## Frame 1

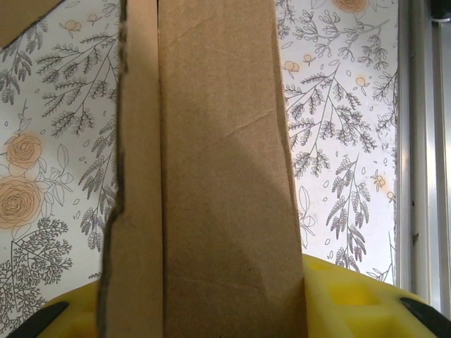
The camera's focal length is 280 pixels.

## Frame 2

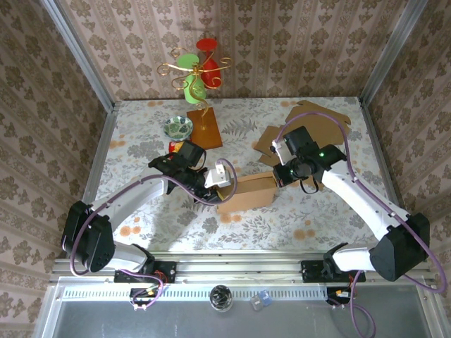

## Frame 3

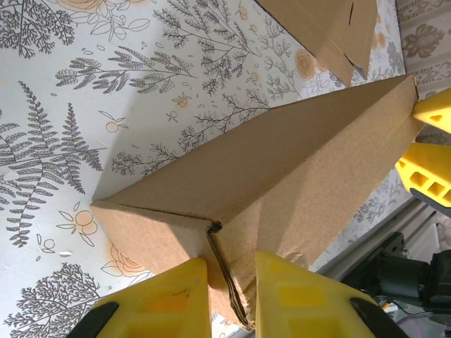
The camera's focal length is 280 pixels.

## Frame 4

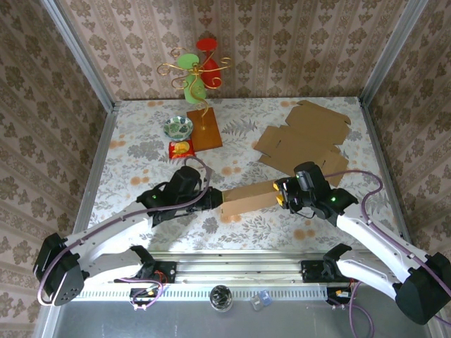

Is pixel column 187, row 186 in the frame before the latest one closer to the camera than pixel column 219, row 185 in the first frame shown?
No.
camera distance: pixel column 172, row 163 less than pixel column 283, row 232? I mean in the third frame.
No.
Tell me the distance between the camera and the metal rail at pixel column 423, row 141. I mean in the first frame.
About 25.0 centimeters.
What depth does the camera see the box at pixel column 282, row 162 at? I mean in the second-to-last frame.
About 12.0 centimeters.
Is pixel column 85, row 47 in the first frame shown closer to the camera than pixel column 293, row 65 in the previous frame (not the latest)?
Yes.
